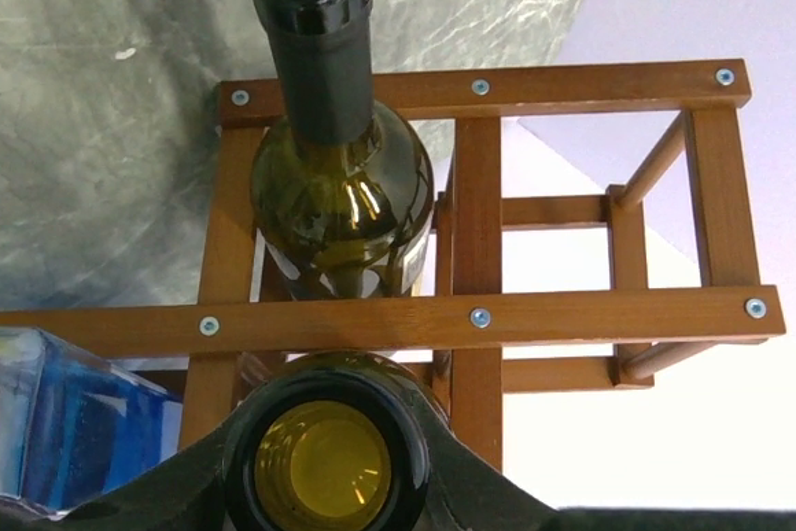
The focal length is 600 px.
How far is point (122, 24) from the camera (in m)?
0.206
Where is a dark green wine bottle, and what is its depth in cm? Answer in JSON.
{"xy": [342, 173], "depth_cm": 20.7}
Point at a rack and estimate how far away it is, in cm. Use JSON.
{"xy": [662, 324], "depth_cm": 22.4}
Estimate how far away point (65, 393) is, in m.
0.192
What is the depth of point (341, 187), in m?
0.212
